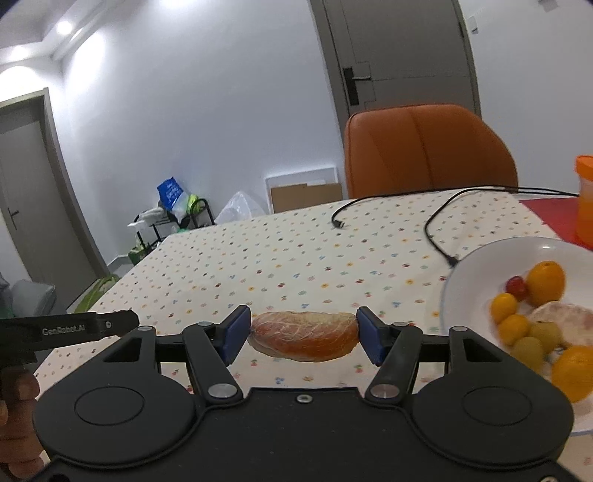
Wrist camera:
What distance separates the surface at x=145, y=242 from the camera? 2042 mm.
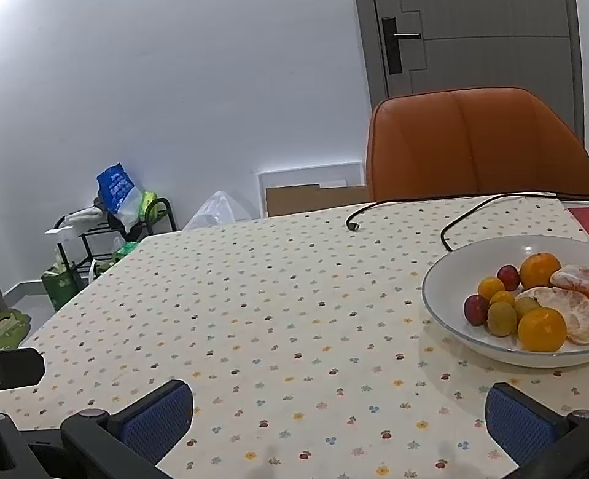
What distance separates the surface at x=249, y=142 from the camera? 2010 mm.
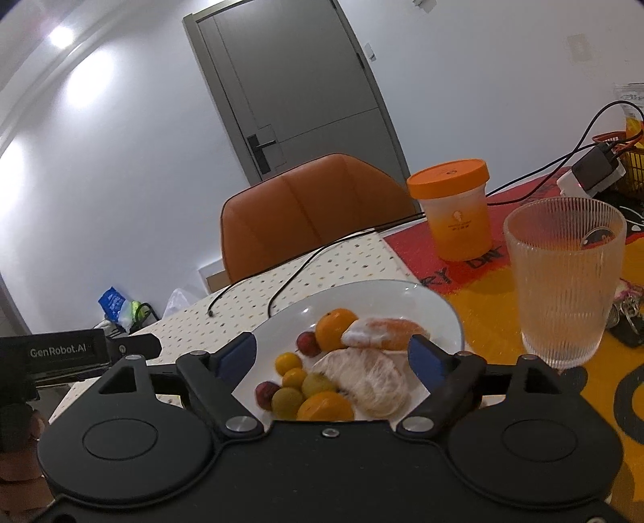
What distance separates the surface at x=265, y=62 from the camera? 1411 mm.
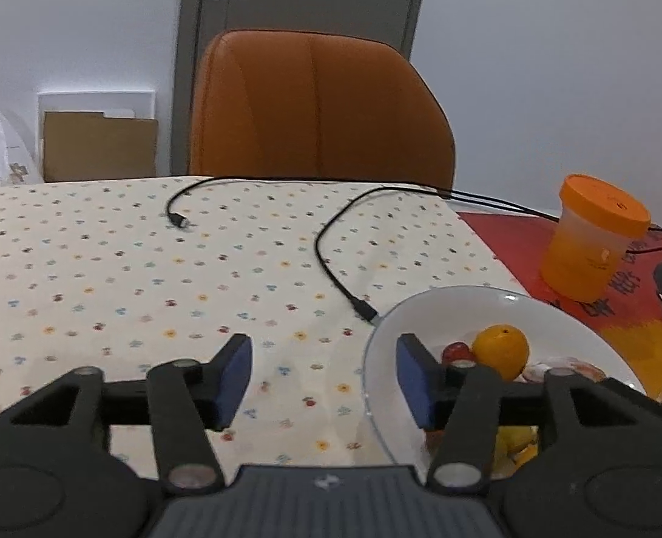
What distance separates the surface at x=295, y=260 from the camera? 395 mm.
